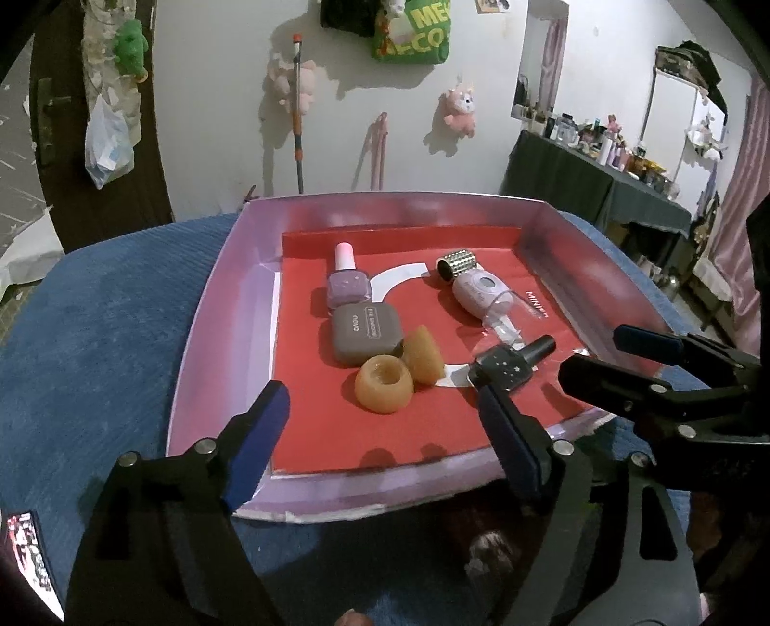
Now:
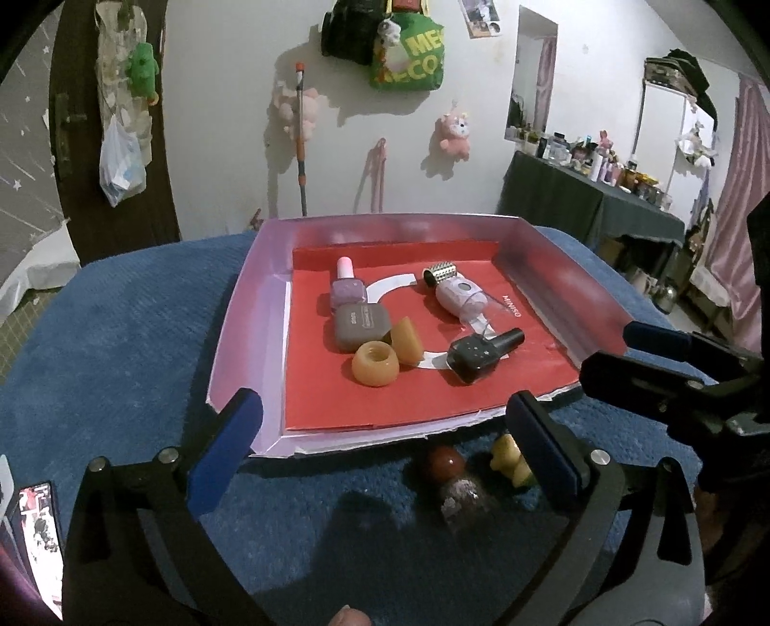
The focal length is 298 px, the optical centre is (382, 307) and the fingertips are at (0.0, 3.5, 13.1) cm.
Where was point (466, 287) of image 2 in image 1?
[489, 283]
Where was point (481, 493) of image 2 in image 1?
[508, 546]
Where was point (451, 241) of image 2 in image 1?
[467, 226]
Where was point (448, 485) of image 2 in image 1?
[473, 541]
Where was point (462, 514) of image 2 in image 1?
[487, 573]
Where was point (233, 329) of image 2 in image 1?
[206, 334]
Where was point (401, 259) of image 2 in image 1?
[409, 245]
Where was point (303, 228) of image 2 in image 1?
[295, 208]
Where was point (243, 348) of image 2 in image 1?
[220, 359]
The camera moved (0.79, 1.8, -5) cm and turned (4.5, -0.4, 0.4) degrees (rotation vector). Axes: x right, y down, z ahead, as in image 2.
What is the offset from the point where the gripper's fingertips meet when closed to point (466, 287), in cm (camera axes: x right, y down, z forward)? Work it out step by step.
In image 1: (489, 283)
Lens distortion: too large to triangulate
Estimated depth ≈ 28.8 cm
Right of the camera ≈ 8.3 cm
Down from the camera ≈ -2.0 cm
Offset = (right, down, depth) − fingertips = (8.3, -2.0, 28.8) − (0.0, 3.5, 13.1) = (8.3, -5.5, 15.7) cm
Would the fingertips close on that exact spot? no
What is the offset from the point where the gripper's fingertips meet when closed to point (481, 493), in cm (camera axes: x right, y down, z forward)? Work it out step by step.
In image 1: (508, 546)
Lens distortion: too large to triangulate
Estimated depth ≈ 13.6 cm
Right of the camera ≈ 5.5 cm
Down from the camera ≈ 10.4 cm
Offset = (right, down, depth) − fingertips = (5.5, 10.4, 13.6) − (0.0, 3.5, 13.1) = (5.5, 6.9, 0.5) cm
Would the fingertips close on that exact spot? no
